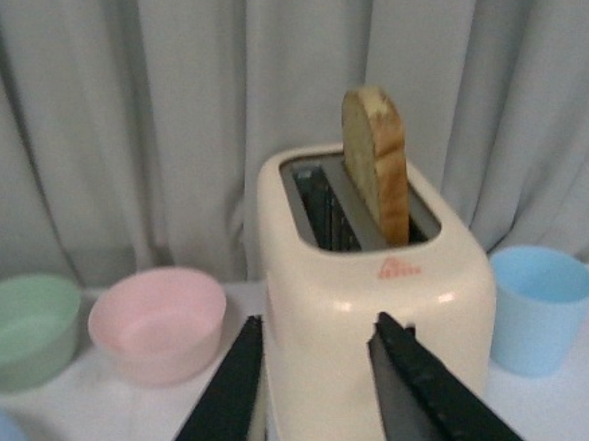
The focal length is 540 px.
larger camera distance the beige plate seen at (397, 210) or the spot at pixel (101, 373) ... Not in view.
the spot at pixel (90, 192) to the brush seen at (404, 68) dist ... Not in the image.
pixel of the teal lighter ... No teal lighter in view.
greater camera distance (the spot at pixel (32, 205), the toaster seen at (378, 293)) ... The spot at pixel (32, 205).
